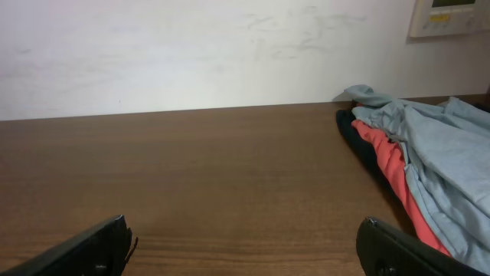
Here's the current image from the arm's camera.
**Question:** If I wanted my jaws lined up with the light grey-blue garment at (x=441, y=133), how far would I slide sideways? A rough figure will do.
**Answer:** 28 cm to the right

**Question:** What's the approach distance from the fingertips to the light grey-blue garment? A rough figure will do.
**Answer:** approximately 25 cm

